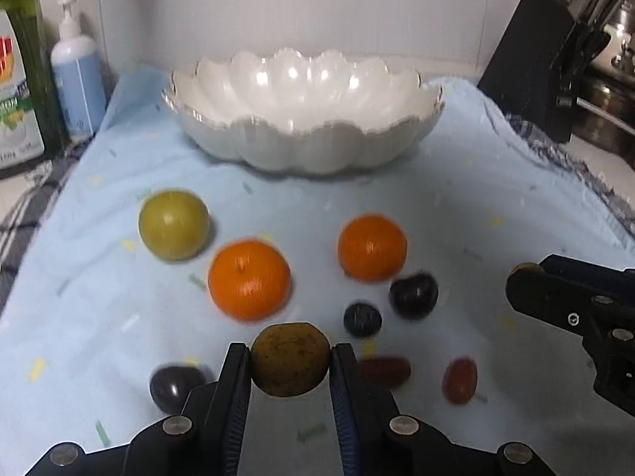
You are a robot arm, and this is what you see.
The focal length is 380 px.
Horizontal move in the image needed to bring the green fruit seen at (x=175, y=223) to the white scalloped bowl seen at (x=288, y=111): right.
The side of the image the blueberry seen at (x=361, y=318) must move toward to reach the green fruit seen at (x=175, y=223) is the left.
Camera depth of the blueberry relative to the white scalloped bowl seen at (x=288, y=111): closer.
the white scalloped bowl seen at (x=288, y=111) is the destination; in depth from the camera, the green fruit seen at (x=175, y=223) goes farther
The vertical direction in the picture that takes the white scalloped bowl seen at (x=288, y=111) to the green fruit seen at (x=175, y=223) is down.
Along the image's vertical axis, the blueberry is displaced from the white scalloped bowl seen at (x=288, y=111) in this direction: down.
